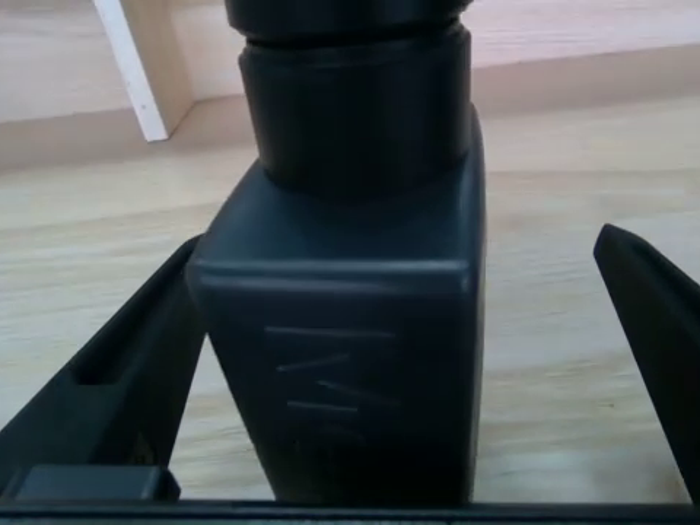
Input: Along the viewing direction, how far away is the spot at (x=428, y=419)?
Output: 6.8 cm
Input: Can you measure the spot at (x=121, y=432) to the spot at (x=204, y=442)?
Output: 7.7 cm
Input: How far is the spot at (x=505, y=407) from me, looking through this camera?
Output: 13.9 cm
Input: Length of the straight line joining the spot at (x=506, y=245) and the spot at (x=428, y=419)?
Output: 14.8 cm
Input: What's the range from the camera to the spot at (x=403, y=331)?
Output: 5.8 cm
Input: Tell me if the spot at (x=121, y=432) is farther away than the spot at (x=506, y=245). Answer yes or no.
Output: no
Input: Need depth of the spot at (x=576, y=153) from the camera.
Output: 26.6 cm
